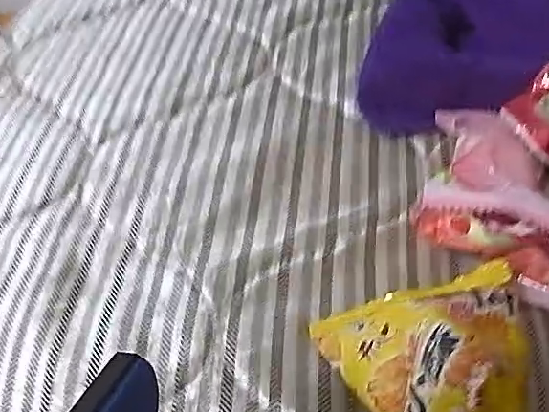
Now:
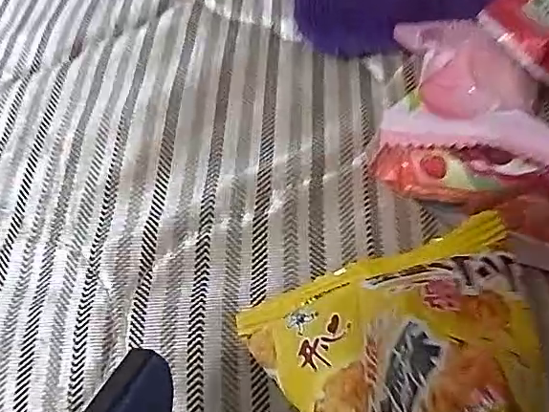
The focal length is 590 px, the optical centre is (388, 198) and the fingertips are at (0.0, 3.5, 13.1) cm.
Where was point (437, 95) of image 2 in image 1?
[465, 172]
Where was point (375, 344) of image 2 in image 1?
[415, 340]
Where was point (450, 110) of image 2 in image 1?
[474, 184]
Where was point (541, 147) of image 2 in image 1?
[541, 214]
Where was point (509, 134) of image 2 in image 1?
[517, 203]
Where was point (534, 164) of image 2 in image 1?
[534, 227]
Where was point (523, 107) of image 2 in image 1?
[530, 184]
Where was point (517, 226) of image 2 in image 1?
[519, 272]
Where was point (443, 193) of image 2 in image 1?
[466, 245]
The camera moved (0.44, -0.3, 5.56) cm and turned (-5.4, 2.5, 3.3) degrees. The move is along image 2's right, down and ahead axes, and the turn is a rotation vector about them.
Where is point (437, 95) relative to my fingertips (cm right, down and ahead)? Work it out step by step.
Match in image 1: (465, 172)
Lens distortion: too large to triangulate
Estimated depth ≈ 15.5 cm
Right of the camera = (x − centre x) × depth / focal length = (437 − 388) × 15.5 / 590 = 1.3 cm
Down from the camera = (y − centre y) × depth / focal length = (95 − 198) × 15.5 / 590 = -2.7 cm
Offset = (right, down, depth) − fingertips = (1.3, -2.7, 15.5) − (0.0, 3.5, 13.1) = (1.3, -6.2, 2.4) cm
Would the fingertips close on that exact spot? no
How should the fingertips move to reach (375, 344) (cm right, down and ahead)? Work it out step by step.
Match in image 1: (415, 340)
Lens distortion: small
Corrected for the turn = (415, 340) rotated by (5.4, -2.5, -3.3) degrees = (395, 281)
Parallax in y = 281 − 344 = -63 px
Pixels from centre = 281 − 198 = 83 px
Depth = (focal length × move down − pixels from centre × move ahead) / parallax = (590 × (-0.3) − 83 × 5.56) / (-63) = (-177 − 461.48) / (-63) = -638.48 / (-63) = 10.1 cm
Right of the camera = (x − centre x) × depth / focal length = (375 − 388) × 10.1 / 590 = -0.2 cm
Down from the camera = (y − centre y) × depth / focal length = (344 − 198) × 10.1 / 590 = 2.5 cm
Offset = (right, down, depth) − fingertips = (-0.2, 2.5, 10.1) − (0.0, 3.5, 13.1) = (-0.2, -1.0, -3.0) cm
Would the fingertips close on that exact spot? maybe
